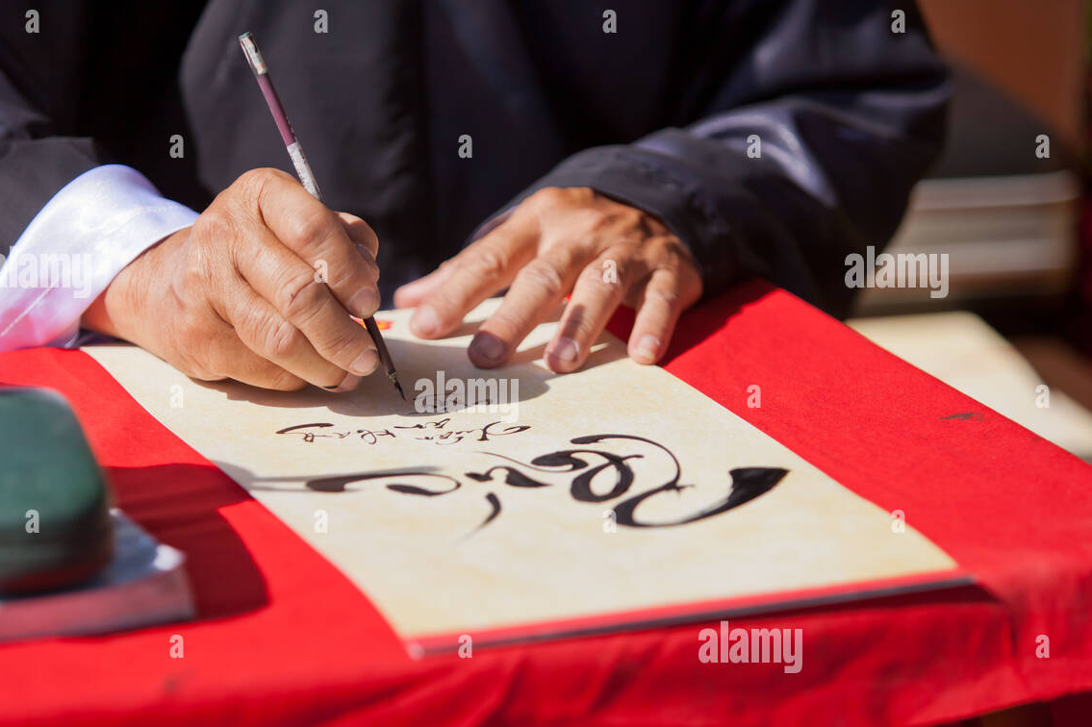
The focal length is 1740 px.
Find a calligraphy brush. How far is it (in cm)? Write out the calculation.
Pixel: (305, 174)
Edge pixels: (242, 34), (403, 399)
Apparent span = √((403 − 242)² + (399 − 34)²) = 399 px
True span ≈ 16.4 cm
Depth = focal length × true span ÷ apparent span = 1740 × 16.4 ÷ 399 = 71.5 cm
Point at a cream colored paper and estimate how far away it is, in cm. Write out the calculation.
Pixel: (530, 522)
Edge pixels: (92, 353), (950, 560)
Apparent span = √((950 − 92)² + (560 − 353)²) = 883 px
True span ≈ 29.5 cm
Depth = focal length × true span ÷ apparent span = 1740 × 29.5 ÷ 883 = 58.1 cm
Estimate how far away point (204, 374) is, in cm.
68.7
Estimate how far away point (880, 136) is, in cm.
90.9
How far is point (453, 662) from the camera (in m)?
0.51
